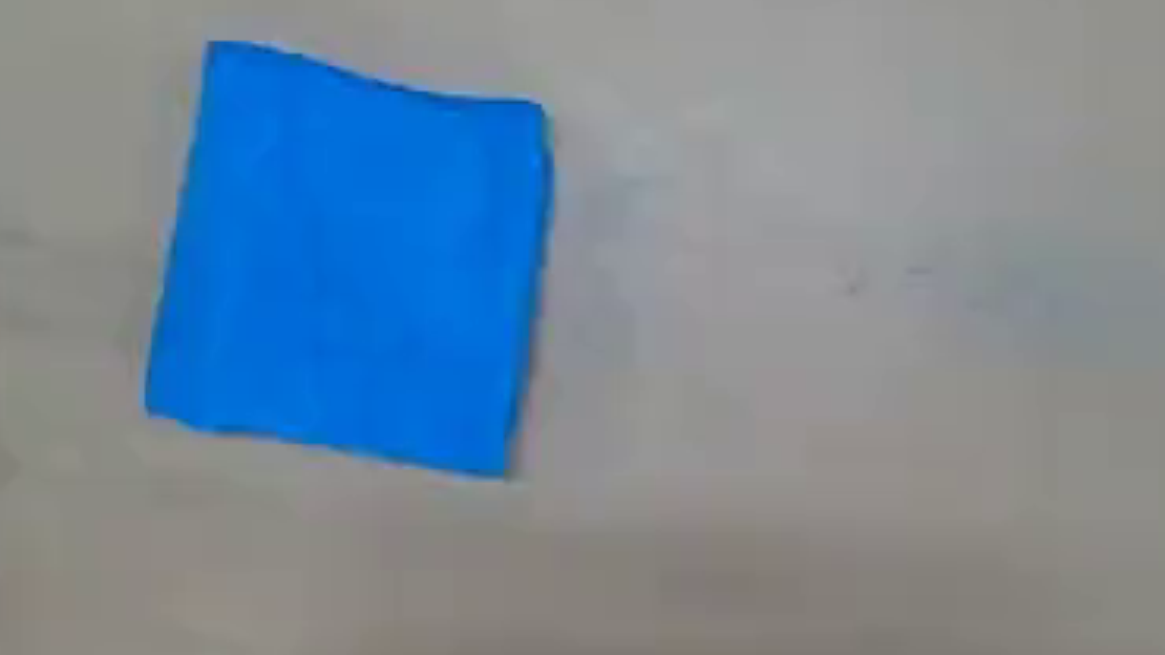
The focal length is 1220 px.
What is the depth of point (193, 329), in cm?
59.5
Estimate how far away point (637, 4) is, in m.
0.602
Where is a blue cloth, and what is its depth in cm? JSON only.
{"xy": [360, 222], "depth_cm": 58.5}
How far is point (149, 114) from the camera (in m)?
0.628
